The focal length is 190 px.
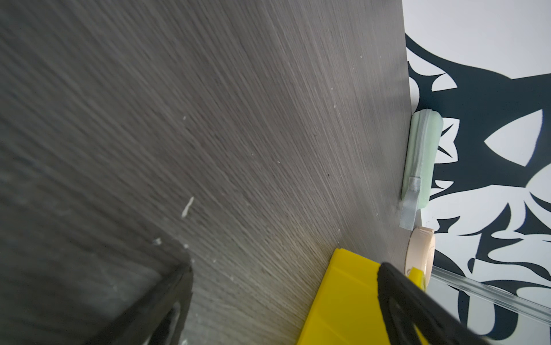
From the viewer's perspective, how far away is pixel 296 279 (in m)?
0.163

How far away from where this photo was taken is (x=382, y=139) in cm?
27.9

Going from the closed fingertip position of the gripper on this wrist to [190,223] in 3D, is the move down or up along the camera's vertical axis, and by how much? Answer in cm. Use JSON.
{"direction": "up", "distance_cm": 2.5}

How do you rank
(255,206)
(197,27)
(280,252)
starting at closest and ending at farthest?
(197,27)
(255,206)
(280,252)

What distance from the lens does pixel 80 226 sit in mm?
69

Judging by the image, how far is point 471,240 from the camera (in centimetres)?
57.0

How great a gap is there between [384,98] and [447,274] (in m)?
0.799

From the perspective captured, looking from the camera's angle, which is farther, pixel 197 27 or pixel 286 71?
pixel 286 71

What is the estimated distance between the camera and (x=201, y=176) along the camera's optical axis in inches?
3.86

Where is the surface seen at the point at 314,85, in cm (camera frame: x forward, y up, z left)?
(15.7, 6.2, -2.8)

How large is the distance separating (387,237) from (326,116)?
277 mm

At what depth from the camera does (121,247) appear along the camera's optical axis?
0.078 metres

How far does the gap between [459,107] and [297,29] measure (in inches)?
15.49

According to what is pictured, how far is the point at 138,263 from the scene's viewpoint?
8.2 centimetres

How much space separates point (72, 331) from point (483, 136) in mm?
571

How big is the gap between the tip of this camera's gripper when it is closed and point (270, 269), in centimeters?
5.0

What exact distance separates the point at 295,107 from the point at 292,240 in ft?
0.320

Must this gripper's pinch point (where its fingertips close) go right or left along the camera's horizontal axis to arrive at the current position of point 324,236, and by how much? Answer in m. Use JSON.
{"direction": "right", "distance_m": 0.045}

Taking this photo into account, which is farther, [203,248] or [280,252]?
[280,252]

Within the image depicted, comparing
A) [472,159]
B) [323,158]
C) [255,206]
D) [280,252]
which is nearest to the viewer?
[255,206]

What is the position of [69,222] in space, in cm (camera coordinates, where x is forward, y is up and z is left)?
(6.7, -1.8, 7.3)

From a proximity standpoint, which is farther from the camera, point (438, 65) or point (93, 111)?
point (438, 65)

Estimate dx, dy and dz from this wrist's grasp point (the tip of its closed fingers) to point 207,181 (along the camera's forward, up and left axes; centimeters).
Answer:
(0.7, 4.4, 3.7)

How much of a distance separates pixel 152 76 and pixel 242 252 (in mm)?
99

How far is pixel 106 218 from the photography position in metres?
0.074

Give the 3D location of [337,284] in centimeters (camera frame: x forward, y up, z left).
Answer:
(18.2, -10.4, -5.4)

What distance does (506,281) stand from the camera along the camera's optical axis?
0.614 m
